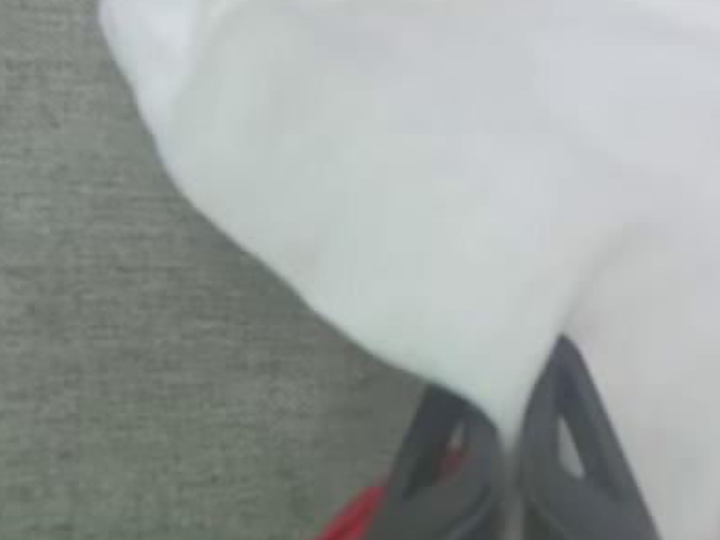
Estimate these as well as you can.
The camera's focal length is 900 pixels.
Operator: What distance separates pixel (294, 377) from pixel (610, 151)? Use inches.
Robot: A straight line from pixel (294, 377) to pixel (610, 151) would be 2.3 inches long.
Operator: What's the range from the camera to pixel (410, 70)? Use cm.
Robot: From the lens, pixel (410, 70) is about 12.3 centimeters away.
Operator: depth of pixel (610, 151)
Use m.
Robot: The range from the camera to pixel (610, 151) is 0.124 meters.
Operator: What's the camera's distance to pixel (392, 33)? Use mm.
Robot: The estimated depth of pixel (392, 33) from the camera is 125 millimeters.
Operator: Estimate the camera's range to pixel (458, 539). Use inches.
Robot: Seen from the camera, pixel (458, 539) lies at a depth of 3.0 inches.
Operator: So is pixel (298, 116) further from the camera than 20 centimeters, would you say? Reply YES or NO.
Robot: NO
